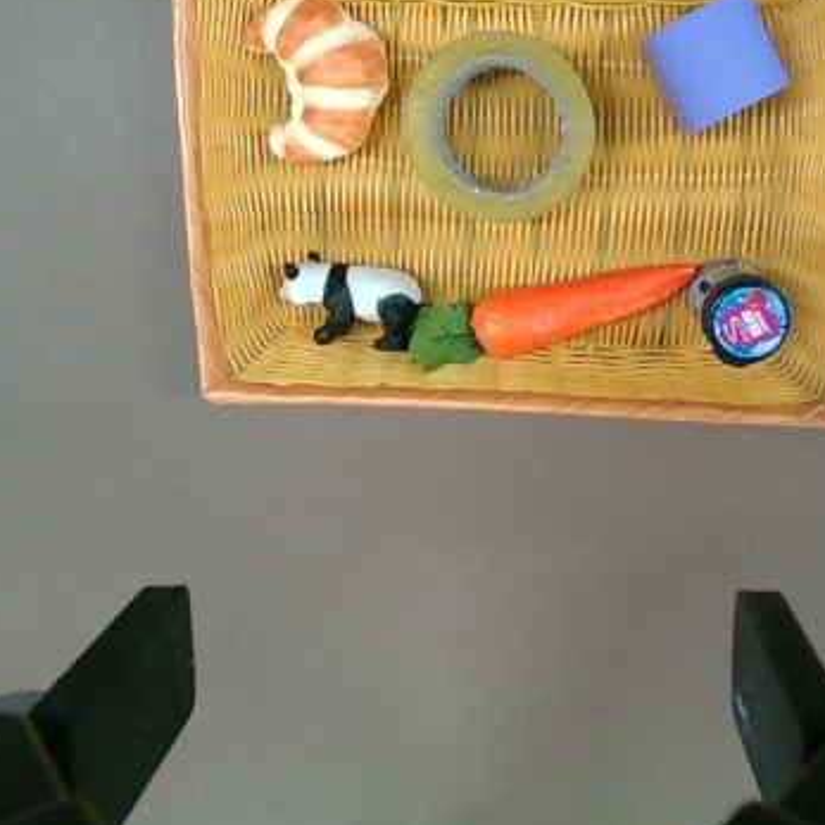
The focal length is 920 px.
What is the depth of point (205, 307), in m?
0.558
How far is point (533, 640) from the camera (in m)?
0.644
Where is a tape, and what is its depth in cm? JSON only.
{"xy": [483, 51], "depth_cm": 53.3}
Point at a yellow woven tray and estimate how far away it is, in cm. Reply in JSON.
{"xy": [769, 186], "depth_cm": 57.9}
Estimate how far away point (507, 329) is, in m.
0.574
